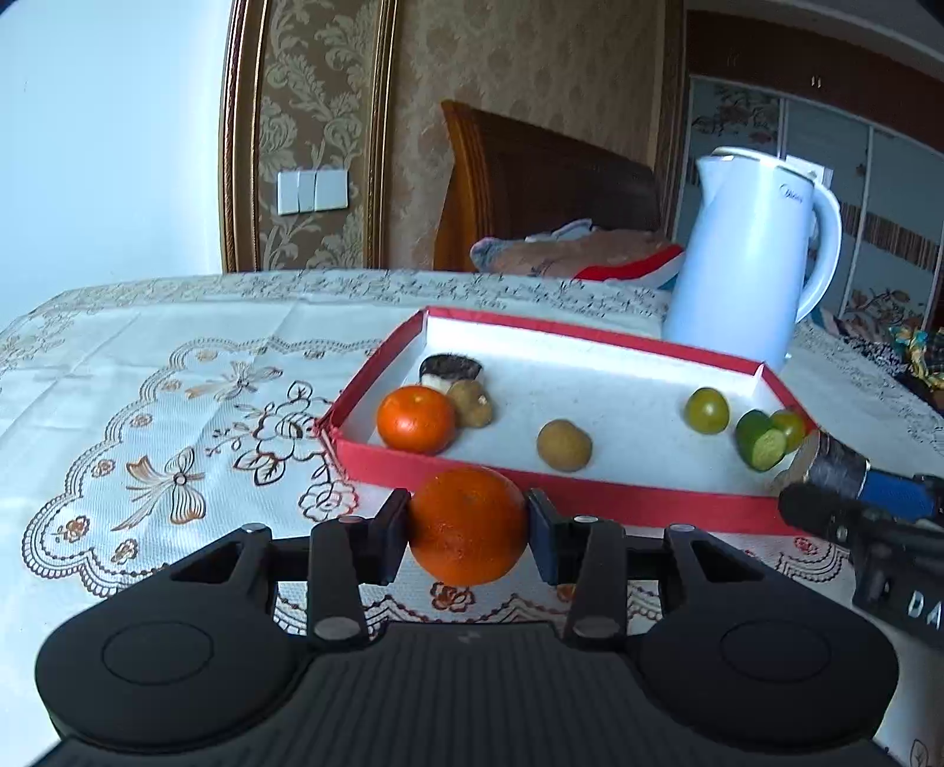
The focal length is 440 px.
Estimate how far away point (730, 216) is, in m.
0.351
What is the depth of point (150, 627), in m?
0.049
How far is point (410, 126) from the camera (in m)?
1.013
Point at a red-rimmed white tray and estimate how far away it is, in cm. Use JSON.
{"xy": [654, 472], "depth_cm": 25.1}
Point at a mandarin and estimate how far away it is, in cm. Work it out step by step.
Pixel: (466, 515)
Endpoints: (468, 466), (468, 586)
Size in pixels = 586 - 466 = 120 px
Actual size ≈ 3.8 cm
Depth = focal length · actual size / size in pixels = 440 · 3.8 / 120 = 13.9 cm
